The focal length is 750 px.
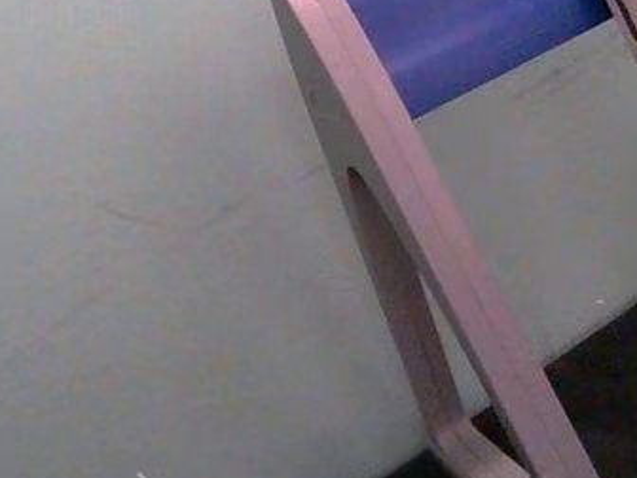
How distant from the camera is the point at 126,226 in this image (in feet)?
1.247

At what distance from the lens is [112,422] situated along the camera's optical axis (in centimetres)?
41.1

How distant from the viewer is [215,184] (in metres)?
0.385

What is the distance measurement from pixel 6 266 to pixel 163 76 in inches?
4.60

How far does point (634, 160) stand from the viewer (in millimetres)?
439

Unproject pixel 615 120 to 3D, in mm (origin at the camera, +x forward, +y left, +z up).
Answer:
(430, -178, 70)

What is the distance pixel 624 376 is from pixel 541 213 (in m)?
0.124

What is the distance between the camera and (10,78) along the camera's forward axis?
34.5 cm

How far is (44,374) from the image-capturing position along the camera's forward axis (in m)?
0.393

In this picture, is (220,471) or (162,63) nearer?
(162,63)

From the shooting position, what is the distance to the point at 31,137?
355mm

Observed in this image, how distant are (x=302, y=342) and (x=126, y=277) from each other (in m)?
0.101

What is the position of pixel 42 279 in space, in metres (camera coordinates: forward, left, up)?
(0.378, 0.133, -0.019)

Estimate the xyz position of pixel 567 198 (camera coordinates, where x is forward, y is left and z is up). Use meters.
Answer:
(0.435, -0.148, 0.024)

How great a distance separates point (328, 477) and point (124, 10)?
0.282 metres

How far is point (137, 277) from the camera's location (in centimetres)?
39.0

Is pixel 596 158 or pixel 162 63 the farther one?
pixel 596 158

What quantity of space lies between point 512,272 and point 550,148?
0.075 m

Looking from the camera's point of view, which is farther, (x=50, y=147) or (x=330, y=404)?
(x=330, y=404)

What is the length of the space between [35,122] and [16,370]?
0.407ft

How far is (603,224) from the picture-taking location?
0.444m
